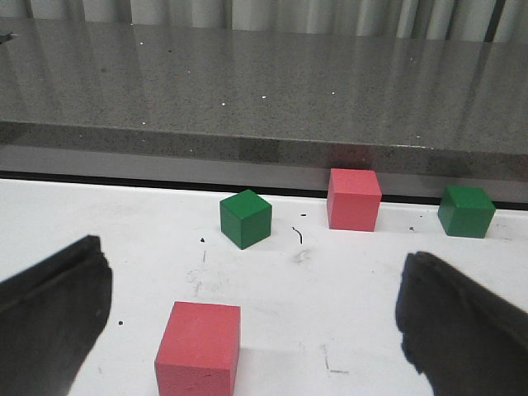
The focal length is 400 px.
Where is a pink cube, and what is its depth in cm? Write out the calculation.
Position in the image: (355, 191)
Edges: (352, 229), (356, 170)
Apparent span = √((356 − 352)² + (229 − 170)²) = 59 px
True span ≈ 8.0 cm
Distance from the camera = focal length × true span / apparent span = 400 × 8.0 / 59 = 54.2 cm
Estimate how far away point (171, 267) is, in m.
0.472
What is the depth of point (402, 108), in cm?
65.5
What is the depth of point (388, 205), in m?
0.589
